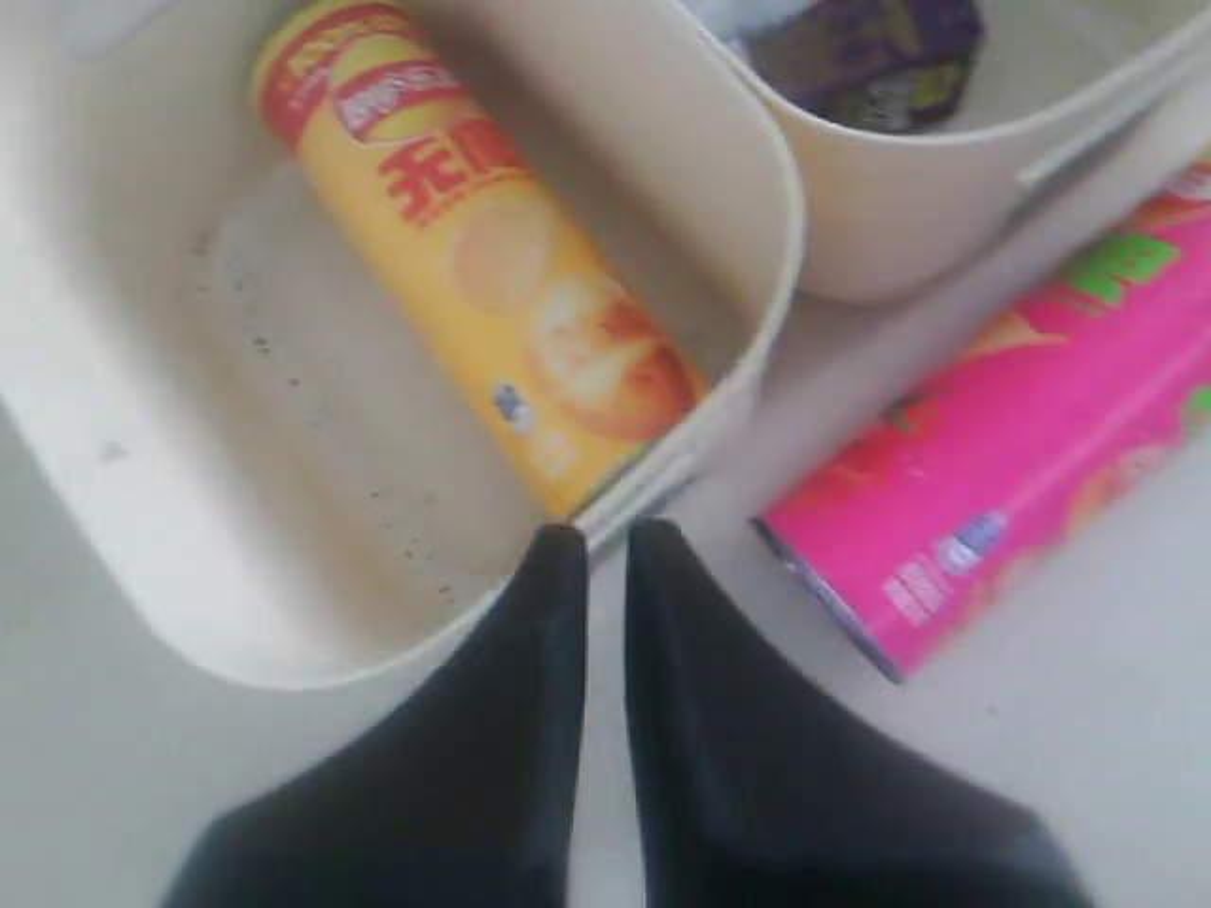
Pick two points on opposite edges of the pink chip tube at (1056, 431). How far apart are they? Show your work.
True size ≈ 5.9 cm
Edge pixels: (978, 340), (1112, 497)
Size in pixels = sqrt((1112 - 978)^2 + (497 - 340)^2) = 206 px
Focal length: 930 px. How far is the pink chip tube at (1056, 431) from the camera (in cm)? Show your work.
Distance = focal length * true size / size in pixels = 930 * 5.9 / 206 = 26.6 cm
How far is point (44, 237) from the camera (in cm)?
30.9
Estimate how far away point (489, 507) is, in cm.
34.9
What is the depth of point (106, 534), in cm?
23.1
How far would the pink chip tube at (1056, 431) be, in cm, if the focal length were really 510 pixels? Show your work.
Distance = focal length * true size / size in pixels = 510 * 5.9 / 206 = 14.6 cm
